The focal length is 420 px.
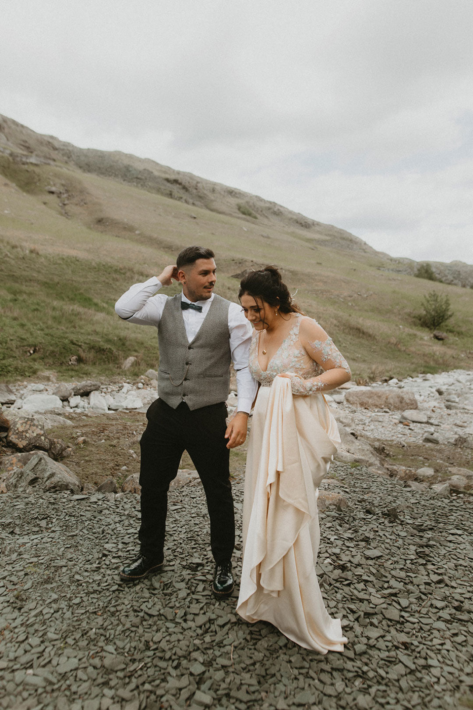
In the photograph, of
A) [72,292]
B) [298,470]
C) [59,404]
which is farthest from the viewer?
[72,292]

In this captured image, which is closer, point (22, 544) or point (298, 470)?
point (298, 470)

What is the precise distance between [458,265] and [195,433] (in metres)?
73.6

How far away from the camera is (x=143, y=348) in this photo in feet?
51.6

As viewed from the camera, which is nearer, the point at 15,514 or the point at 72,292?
the point at 15,514

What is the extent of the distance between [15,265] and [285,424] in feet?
72.9

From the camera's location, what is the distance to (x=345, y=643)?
3287 millimetres

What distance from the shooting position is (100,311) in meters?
18.9

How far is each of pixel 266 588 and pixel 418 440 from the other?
875 cm

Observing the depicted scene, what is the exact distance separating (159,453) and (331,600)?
2.05 meters

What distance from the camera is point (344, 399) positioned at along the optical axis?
47.7 ft

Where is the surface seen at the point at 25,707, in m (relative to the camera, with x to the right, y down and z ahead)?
(-1.35, 2.25, 2.68)

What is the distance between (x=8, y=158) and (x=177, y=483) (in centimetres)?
7009

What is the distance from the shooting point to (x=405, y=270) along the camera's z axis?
60.0 metres

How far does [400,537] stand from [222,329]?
3413mm

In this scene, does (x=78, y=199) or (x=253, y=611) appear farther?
(x=78, y=199)

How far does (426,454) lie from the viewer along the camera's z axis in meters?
9.55

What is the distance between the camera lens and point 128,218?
49.4 metres

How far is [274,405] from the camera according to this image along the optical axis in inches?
129

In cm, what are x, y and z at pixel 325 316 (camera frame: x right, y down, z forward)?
(561, -243, 2641)

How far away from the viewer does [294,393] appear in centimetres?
335

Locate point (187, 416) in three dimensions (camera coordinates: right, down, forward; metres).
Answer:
(-0.44, 0.55, 3.73)

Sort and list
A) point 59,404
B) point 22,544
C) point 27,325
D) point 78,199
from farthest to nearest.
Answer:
point 78,199
point 27,325
point 59,404
point 22,544
